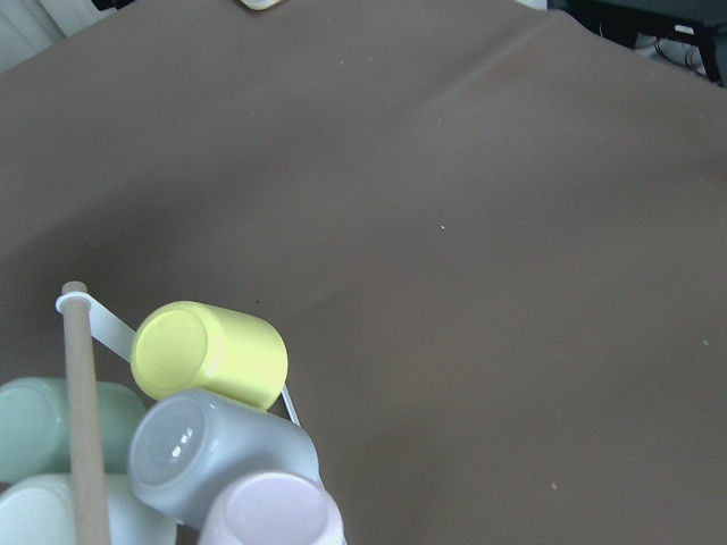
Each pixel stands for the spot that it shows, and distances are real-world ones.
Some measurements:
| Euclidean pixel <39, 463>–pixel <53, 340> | 0.32 m. |
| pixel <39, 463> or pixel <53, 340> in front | Pixel <39, 463>. |
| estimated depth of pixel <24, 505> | 0.25 m. |
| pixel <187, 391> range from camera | 0.26 m. |
